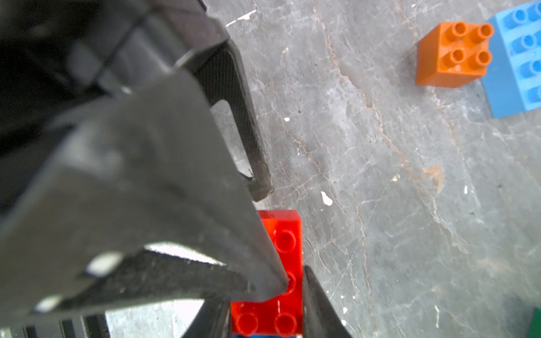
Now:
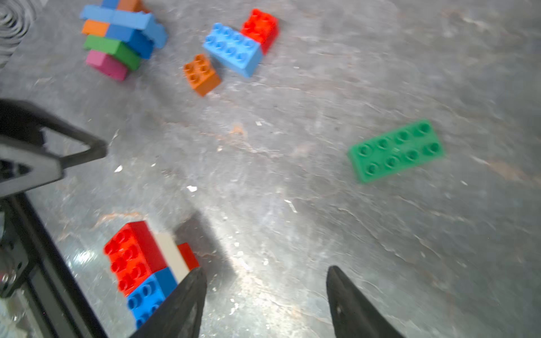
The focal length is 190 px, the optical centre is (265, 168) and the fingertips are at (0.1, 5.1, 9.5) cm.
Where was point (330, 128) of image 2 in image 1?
[538, 268]
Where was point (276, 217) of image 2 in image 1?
[411, 315]
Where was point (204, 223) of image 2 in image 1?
[318, 255]
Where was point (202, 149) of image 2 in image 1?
[370, 158]
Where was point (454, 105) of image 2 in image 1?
out of view
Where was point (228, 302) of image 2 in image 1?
out of view
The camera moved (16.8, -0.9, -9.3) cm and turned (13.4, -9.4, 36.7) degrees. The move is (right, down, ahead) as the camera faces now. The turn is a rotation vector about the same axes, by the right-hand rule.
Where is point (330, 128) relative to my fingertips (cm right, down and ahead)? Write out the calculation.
In image 1: (538, 268)
Lens distortion: small
Without the rotation = (538, 268) rotated by (-13.4, 9.4, -36.7) degrees = (710, 88)
Shift in x = 710 − 330 = 380 px
Pixels from centre = 710 − 265 = 445 px
Depth = (focal length × move right − pixels from centre × move ahead) ÷ shift = (190 × 16.8 − 445 × (-9.3)) ÷ 380 = (3192 − (-4138.5)) ÷ 380 = 7330.5 ÷ 380 = 19.3 cm
Right of the camera ≈ 6.7 cm
Down from the camera ≈ -3.8 cm
From the fingertips = (right, down, depth) − fingertips = (6.7, -3.8, 19.3) − (0.1, 5.1, 9.5) = (6.6, -8.9, 9.8) cm
If I closed now, would that point be between the fingertips? no
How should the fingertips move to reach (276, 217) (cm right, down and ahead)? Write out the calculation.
In image 1: (411, 315)
Lens distortion: small
Without the rotation = (411, 315) rotated by (-13.4, 9.4, -36.7) degrees = (613, 250)
Shift in x = 613 − 276 = 337 px
Pixels from centre = 613 − 265 = 348 px
Depth = (focal length × move right − pixels from centre × move ahead) ÷ shift = (190 × 16.8 − 348 × (-9.3)) ÷ 337 = (3192 − (-3236.4)) ÷ 337 = 6428.4 ÷ 337 = 19.1 cm
Right of the camera ≈ 1.1 cm
Down from the camera ≈ 4.6 cm
From the fingertips = (right, down, depth) − fingertips = (1.1, 4.6, 19.1) − (0.1, 5.1, 9.5) = (1.0, -0.5, 9.6) cm
If I closed now, would that point be between the fingertips? no
